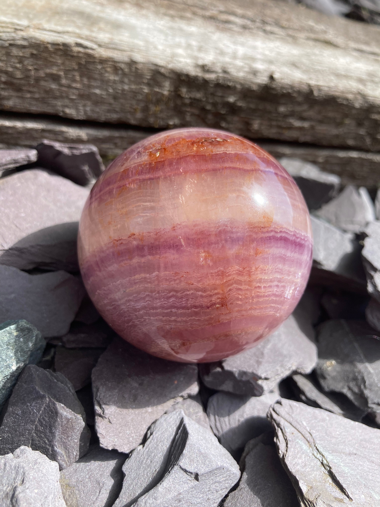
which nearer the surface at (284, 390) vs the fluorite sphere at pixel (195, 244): the fluorite sphere at pixel (195, 244)
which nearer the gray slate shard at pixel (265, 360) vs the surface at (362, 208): the gray slate shard at pixel (265, 360)
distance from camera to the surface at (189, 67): 7.7 inches
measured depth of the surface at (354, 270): 7.9 inches
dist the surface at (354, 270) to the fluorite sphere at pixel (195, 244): 3.5 inches
